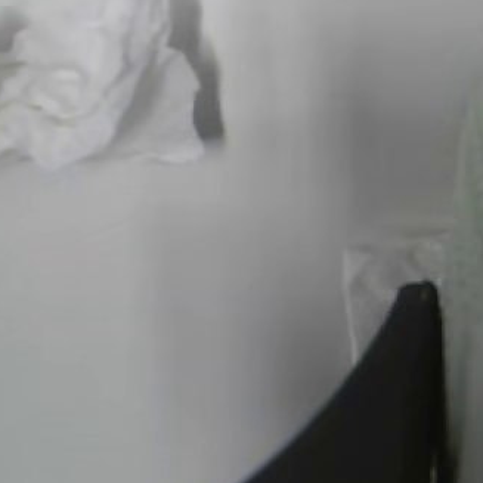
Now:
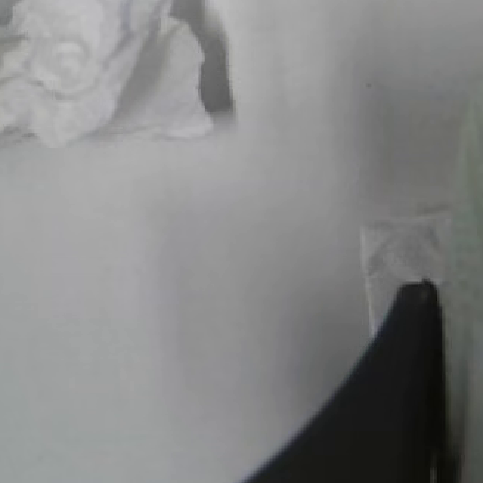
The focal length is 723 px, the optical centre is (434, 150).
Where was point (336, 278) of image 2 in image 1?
[319, 298]
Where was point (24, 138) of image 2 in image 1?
[20, 160]
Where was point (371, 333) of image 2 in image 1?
[353, 354]
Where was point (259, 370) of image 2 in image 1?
[243, 387]
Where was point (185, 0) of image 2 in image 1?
[181, 31]
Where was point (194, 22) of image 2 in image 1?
[189, 52]
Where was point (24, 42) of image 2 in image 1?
[23, 68]
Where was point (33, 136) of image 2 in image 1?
[29, 159]
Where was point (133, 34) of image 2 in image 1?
[133, 64]
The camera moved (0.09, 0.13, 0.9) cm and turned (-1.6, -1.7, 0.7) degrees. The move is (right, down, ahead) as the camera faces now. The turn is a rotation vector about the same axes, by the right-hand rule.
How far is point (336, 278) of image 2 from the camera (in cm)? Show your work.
In image 1: (319, 298)
Lens distortion: small
Without the rotation = (319, 298) rotated by (1.6, 1.7, -0.7) degrees = (343, 278)
Parallax in x = 343 - 336 = 7 px, too small to triangulate
Depth: about 19.0 cm
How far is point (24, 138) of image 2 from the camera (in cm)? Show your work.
In image 1: (20, 160)
Lens distortion: too large to triangulate
Depth: about 17.1 cm
